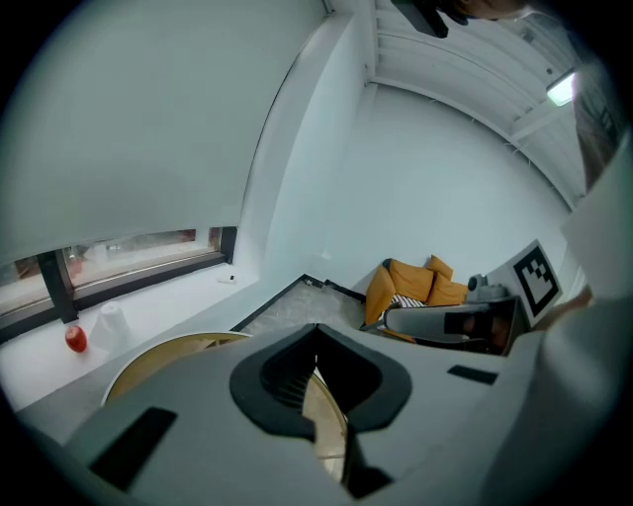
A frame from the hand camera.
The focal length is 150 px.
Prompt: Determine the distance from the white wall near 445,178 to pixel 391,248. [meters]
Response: Approx. 1.04m.

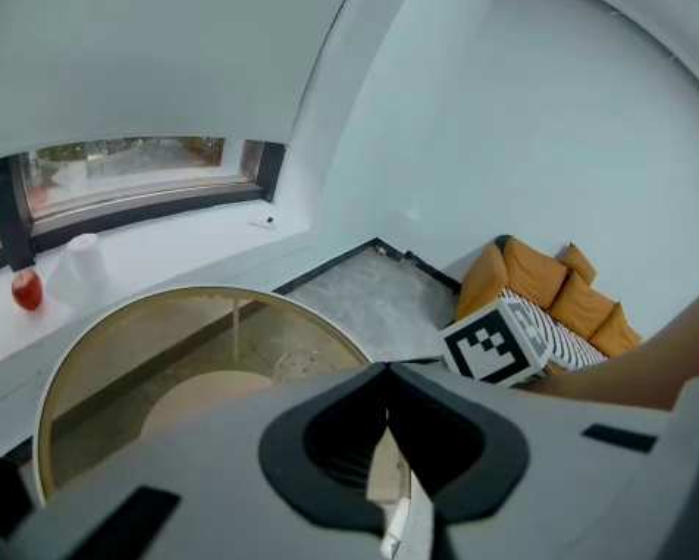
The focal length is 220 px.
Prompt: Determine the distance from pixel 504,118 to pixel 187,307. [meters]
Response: Approx. 1.89m.

